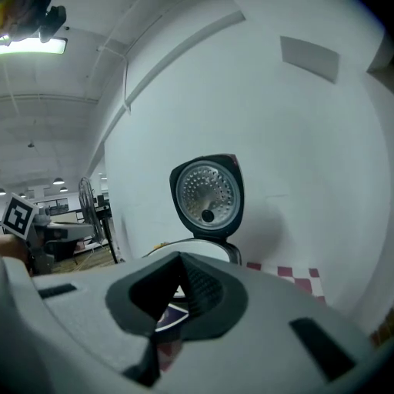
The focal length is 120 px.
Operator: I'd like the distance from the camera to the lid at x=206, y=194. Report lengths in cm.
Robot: 38.1 centimeters
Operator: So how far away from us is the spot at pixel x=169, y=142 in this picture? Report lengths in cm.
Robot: 67.3 centimeters
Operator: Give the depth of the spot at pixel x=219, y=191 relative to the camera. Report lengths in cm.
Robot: 35.5 centimeters
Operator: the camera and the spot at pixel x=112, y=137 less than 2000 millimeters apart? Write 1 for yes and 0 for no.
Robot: 1
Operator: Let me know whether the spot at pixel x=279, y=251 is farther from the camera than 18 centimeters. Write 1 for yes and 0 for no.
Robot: 1
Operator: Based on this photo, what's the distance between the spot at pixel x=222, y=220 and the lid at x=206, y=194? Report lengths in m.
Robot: 0.099 meters
